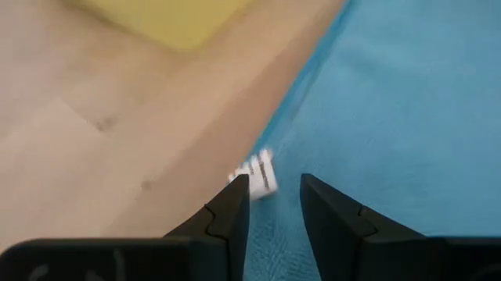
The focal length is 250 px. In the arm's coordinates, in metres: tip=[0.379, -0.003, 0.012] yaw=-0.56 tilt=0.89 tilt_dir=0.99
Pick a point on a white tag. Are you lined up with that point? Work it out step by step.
White tag: at (260, 173)
Going straight down, the gripper lands at: (272, 201)
Gap right in the image ≈ -0.005 m
Gap up in the image ≈ 0.014 m
Image right, in the arm's axes = (cos(yaw), sin(yaw)) = (cos(-0.56), sin(-0.56)) = (0.847, -0.531)
Image up, in the arm's axes = (-sin(yaw), cos(yaw)) = (0.531, 0.847)
Move = gap right × image right + gap up × image up = -0.005 × (0.847, -0.531) + 0.014 × (0.531, 0.847) = (0.003, 0.015) m
New position = tip + move = (0.379, -0.003) + (0.003, 0.015) = (0.382, 0.012) m
Length of the move = √(0.003² + 0.015²) = 0.015 m
Lined up (within 0.02 m)? 0.015 < 0.02, so yes
